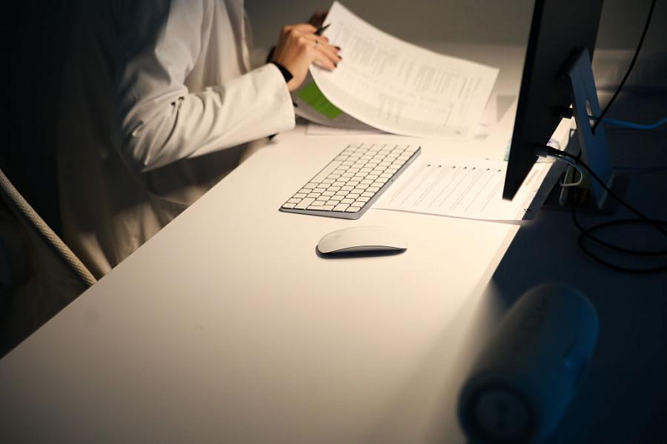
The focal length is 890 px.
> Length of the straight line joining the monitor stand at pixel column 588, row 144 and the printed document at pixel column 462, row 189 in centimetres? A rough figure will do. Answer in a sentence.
I'd say 19 cm.
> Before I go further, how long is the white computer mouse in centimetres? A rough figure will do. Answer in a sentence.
I'd guess 11 cm.
